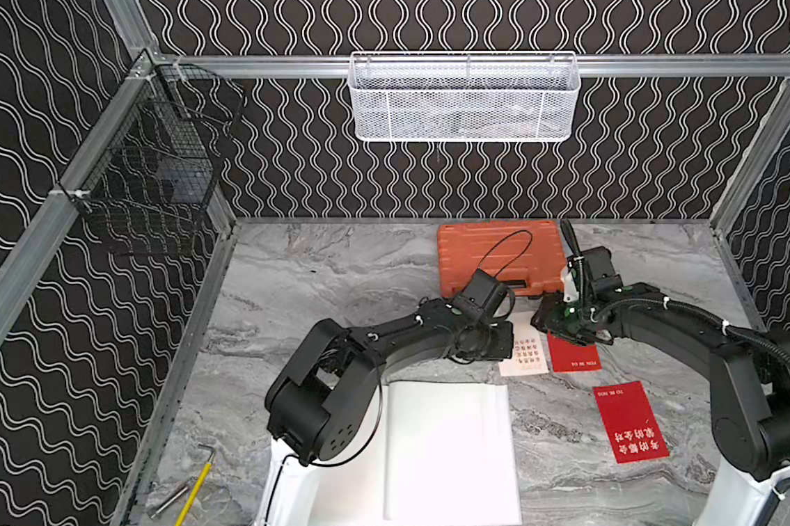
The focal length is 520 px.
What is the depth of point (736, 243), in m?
1.247
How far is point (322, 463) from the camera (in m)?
0.549
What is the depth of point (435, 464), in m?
0.862
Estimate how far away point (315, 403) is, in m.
0.544
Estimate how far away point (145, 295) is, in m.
0.965
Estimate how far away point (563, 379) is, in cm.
97.8
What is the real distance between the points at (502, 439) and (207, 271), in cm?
77.1
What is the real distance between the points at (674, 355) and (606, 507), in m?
0.353
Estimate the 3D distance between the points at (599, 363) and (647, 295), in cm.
32.2
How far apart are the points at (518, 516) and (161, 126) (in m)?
0.971
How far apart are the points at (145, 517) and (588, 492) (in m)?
0.709
